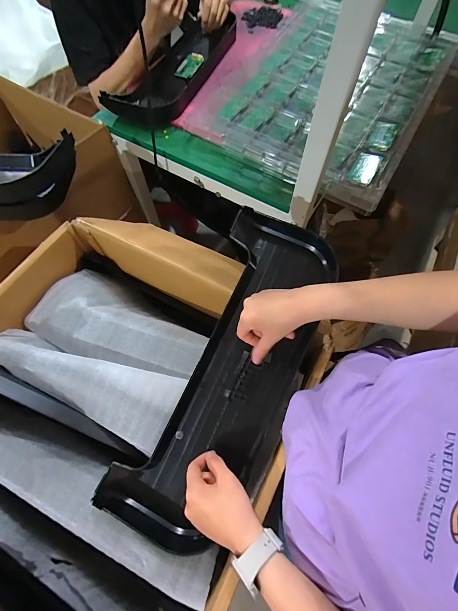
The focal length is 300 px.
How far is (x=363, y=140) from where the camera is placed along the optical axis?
0.666 metres

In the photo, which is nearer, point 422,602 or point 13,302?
point 422,602

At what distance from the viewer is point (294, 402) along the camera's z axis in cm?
40.6

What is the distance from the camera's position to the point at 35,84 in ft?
4.265

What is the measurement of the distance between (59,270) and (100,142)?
399mm

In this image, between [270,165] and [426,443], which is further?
[270,165]

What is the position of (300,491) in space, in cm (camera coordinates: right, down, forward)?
(7.7, 20.1, 32.4)

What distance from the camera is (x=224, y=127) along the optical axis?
0.677 m

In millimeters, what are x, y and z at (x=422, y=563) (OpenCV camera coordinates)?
(115, 154, 179)

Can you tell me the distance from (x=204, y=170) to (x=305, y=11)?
66.1 centimetres

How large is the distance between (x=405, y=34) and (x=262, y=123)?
550 millimetres

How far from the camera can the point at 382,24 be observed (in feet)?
2.699

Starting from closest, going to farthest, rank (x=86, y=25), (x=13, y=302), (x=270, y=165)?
(x=13, y=302) < (x=270, y=165) < (x=86, y=25)

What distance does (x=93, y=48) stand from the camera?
2.589ft

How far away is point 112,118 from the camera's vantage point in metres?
0.743

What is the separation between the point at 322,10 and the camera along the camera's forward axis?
874mm

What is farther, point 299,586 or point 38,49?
point 38,49

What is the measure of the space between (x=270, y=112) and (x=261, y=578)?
32.84 inches

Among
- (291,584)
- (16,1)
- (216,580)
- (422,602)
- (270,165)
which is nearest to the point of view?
(422,602)

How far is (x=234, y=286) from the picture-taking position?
1.703 ft

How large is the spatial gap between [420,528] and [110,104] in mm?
906

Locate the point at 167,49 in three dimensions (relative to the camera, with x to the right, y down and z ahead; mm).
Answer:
(-199, -828, 973)

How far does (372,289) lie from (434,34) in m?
0.943
